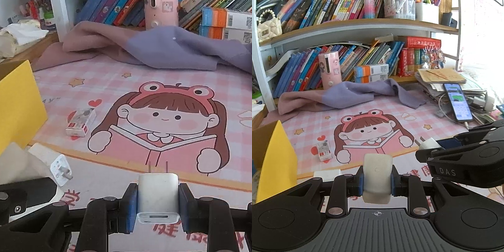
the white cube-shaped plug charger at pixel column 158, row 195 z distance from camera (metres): 0.127
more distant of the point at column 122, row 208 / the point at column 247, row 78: point at column 247, row 78
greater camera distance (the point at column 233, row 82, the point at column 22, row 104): point at column 233, row 82
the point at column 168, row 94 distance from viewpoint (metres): 0.424
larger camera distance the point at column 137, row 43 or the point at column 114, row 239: point at column 137, row 43
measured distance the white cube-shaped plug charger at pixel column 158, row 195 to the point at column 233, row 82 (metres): 0.390
